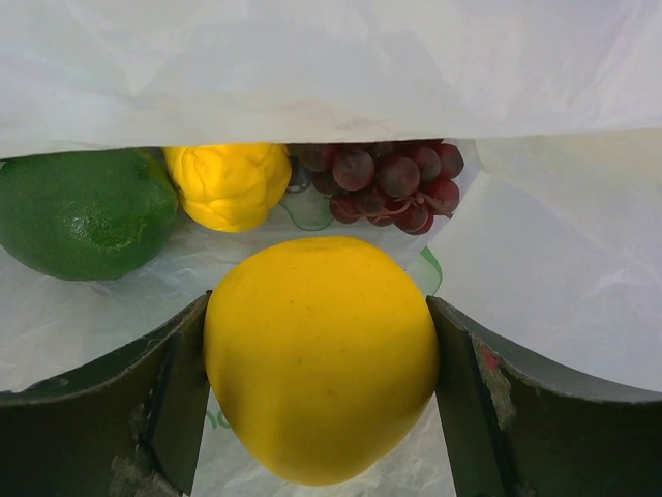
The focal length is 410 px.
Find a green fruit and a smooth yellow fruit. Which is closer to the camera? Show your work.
Green fruit: at (83, 212), depth ≈ 16.2 cm
Smooth yellow fruit: at (321, 362), depth ≈ 10.9 cm
Compare the depths: 10.9 < 16.2
Closer: smooth yellow fruit
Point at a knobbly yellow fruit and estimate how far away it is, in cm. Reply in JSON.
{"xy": [228, 184], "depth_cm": 18.0}
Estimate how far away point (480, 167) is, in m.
0.273
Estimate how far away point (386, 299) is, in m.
0.123
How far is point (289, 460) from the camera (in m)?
0.109
